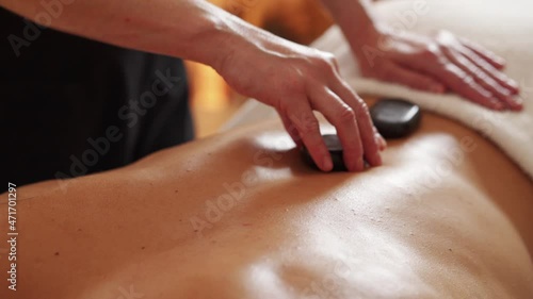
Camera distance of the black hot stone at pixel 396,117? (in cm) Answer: 141.0
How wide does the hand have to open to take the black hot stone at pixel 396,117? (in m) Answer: 0.065
